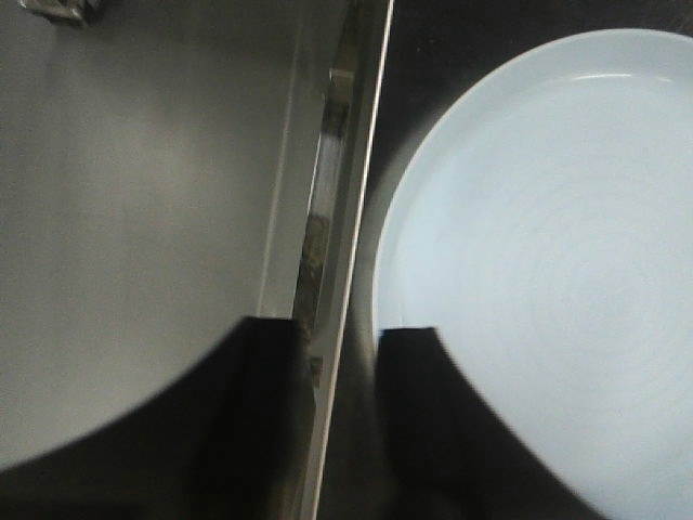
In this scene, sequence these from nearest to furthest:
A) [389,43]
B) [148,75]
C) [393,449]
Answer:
[393,449] → [389,43] → [148,75]

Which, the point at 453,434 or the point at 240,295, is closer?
the point at 453,434

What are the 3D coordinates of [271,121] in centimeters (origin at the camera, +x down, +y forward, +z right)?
(-19.7, 91.5, -10.8)

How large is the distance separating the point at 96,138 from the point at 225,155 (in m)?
0.22

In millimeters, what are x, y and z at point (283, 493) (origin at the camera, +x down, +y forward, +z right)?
(38, 80, -8)

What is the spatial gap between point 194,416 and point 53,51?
0.99 metres

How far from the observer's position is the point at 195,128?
2.970ft

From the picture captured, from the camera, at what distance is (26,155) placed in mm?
902

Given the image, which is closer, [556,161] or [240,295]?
[556,161]

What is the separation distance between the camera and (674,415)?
196 mm

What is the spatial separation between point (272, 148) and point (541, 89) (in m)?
0.75

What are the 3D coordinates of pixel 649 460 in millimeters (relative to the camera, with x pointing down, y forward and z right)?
(81, 195, 114)

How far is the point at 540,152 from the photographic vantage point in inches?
7.60

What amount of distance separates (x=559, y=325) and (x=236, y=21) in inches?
33.73

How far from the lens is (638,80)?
0.639 ft

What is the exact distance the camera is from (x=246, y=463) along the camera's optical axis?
71 millimetres

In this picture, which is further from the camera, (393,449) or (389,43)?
(389,43)

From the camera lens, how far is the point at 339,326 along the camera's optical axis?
19.1cm

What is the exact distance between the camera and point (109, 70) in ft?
2.95

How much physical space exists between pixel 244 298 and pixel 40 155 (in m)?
0.42

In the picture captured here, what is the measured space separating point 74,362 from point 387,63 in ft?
2.90

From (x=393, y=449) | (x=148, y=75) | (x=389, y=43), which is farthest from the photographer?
(x=148, y=75)

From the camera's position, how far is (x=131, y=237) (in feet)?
2.98
